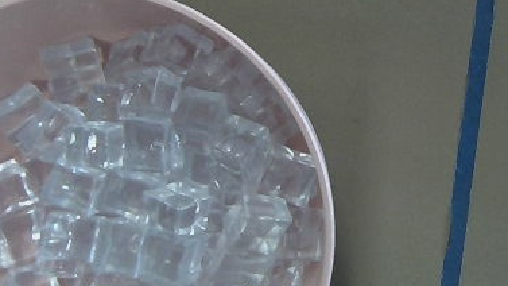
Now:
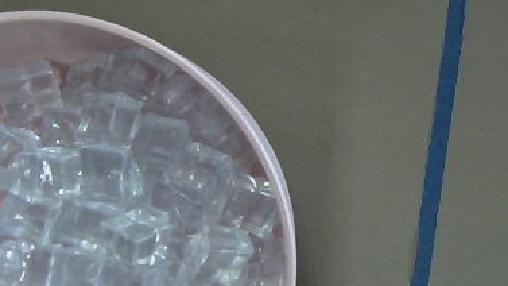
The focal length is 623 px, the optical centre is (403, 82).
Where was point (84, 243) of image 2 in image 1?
[127, 214]
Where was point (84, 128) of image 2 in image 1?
[126, 102]
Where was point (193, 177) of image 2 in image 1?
[231, 149]
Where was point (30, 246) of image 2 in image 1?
[75, 216]
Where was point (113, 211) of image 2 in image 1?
[156, 182]
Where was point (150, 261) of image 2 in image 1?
[190, 231]
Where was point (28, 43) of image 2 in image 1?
[74, 19]
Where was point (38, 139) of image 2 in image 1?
[82, 115]
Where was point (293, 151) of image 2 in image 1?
[326, 129]
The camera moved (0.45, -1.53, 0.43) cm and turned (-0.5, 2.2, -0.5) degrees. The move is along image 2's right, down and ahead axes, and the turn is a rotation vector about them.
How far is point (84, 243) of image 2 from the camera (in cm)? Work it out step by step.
Match in image 1: (127, 214)
Lens distortion: small
Without the rotation = (127, 214) rotated by (0.5, -2.2, 0.5) degrees = (97, 208)
Disparity in y = 208 - 243 = -35 px
Pixels from centre = 208 - 82 = 126 px
Depth = (focal length * move down - pixels from centre * move ahead) / disparity = (623 * (-1.53) - 126 * 0.43) / (-35) = (-953.19 - 54.18) / (-35) = -1007.37 / (-35) = 28.8 cm
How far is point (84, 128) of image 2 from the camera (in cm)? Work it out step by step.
Match in image 1: (126, 102)
Lens distortion: small
Without the rotation = (126, 102) rotated by (0.5, -2.2, 0.5) degrees = (97, 94)
Disparity in y = 94 - 128 = -34 px
Pixels from centre = 94 - 82 = 12 px
Depth = (focal length * move down - pixels from centre * move ahead) / disparity = (623 * (-1.53) - 12 * 0.43) / (-34) = (-953.19 - 5.16) / (-34) = -958.35 / (-34) = 28.2 cm
